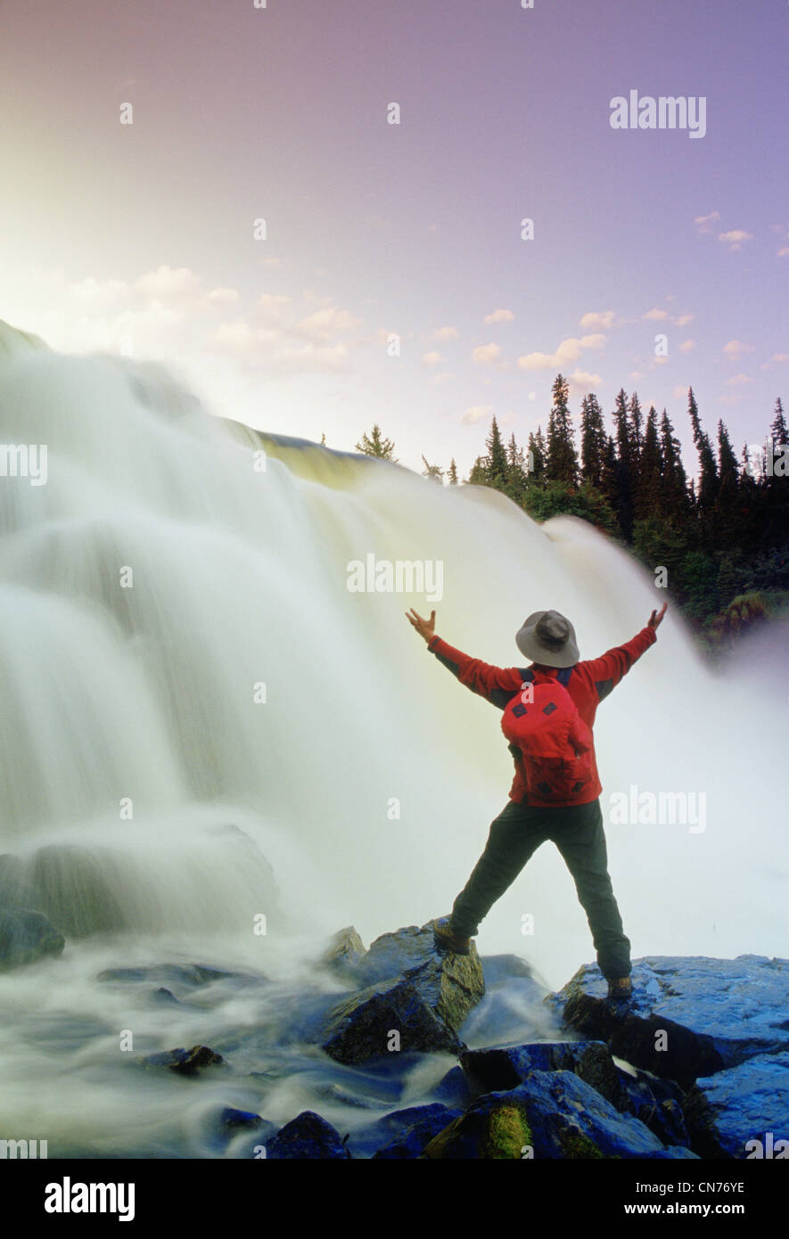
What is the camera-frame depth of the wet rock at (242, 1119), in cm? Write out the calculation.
Edge pixels: (220, 1114), (262, 1122)
Real span across the line of sight ≈ 22.3 cm
Span in the image = √((262 − 220)² + (1122 − 1114)²) = 43 px
Focal length ≈ 790 px
Distance from the camera = focal length × real span / span in the image = 790 × 22.3 / 43 = 409.7 cm
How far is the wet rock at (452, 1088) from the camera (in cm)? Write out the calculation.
Edge pixels: (461, 1066), (434, 1099)
Real span across the line of sight ≈ 22.3 cm
Span in the image = √((461 − 434)² + (1099 − 1066)²) = 43 px
Distance from the camera = focal length × real span / span in the image = 790 × 22.3 / 43 = 409.7 cm
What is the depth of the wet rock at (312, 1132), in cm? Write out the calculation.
Edge pixels: (265, 1144), (346, 1145)
Real span across the line of sight ≈ 36.6 cm
Span in the image = √((346 − 265)² + (1145 − 1144)²) = 81 px
Distance from the camera = focal length × real span / span in the image = 790 × 36.6 / 81 = 357.0 cm
